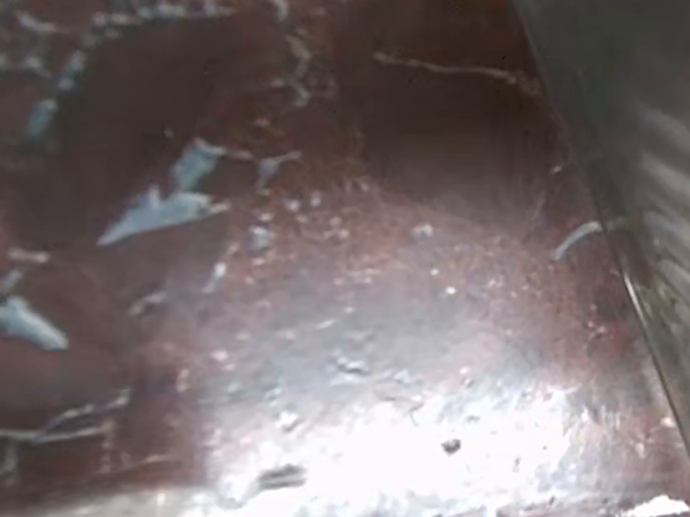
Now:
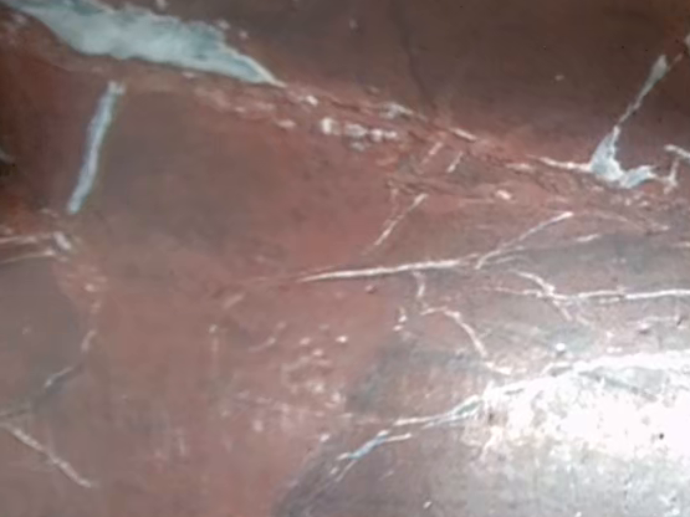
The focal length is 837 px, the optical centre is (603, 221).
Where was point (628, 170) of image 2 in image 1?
out of view
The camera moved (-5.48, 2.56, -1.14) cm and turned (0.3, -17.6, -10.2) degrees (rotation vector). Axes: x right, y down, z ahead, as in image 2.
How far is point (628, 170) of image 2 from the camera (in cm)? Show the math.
In image 1: out of view, so can't triangulate
Depth by eye ~ 13.5 cm
